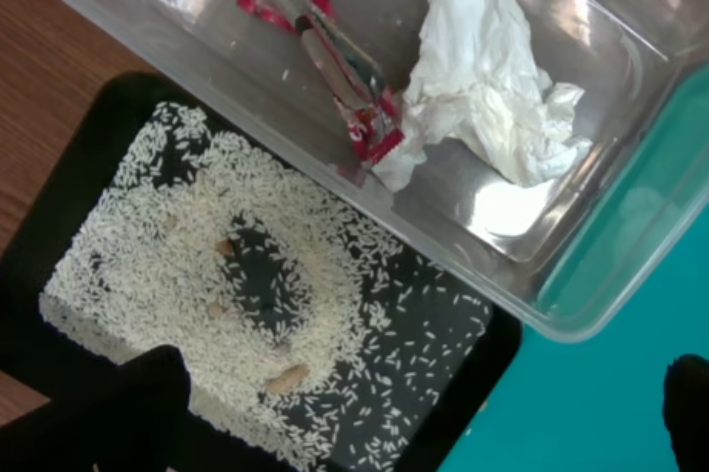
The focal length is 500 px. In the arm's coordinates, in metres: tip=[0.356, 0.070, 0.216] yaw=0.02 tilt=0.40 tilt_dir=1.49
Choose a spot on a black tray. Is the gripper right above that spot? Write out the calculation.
Black tray: at (19, 343)
Where the gripper would land: (413, 232)
Offset right in the image ≈ -0.236 m
Offset up in the image ≈ -0.066 m
Image right, in the arm's axes = (cos(yaw), sin(yaw)) = (cos(0.02), sin(0.02)) = (1.000, 0.020)
Image up, in the arm's axes = (-sin(yaw), cos(yaw)) = (-0.020, 1.000)
Move = offset right × image right + offset up × image up = -0.236 × (1.000, 0.020) + (-0.066) × (-0.020, 1.000) = (-0.235, -0.071) m
Goal = tip + move = (0.356, 0.070) + (-0.235, -0.071) = (0.121, -0.001) m
Distance to move = √((-0.235)² + (-0.071)²) = 0.245 m
Lined up (within 0.02 m)? 0.245 ≥ 0.02, so no
